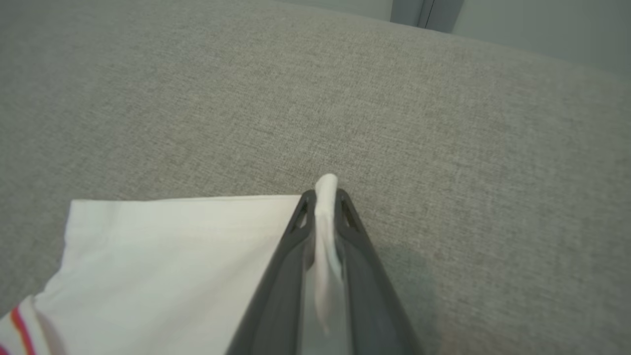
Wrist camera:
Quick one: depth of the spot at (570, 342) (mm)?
Roughly 68 mm.
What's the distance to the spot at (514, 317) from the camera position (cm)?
Roughly 7.2 cm.
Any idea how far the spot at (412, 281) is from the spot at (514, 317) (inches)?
Roughly 1.2 in.
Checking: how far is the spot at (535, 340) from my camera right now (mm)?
Roughly 69 mm.
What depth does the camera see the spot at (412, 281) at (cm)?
Roughly 8.1 cm.
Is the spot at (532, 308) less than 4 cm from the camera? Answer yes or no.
No.
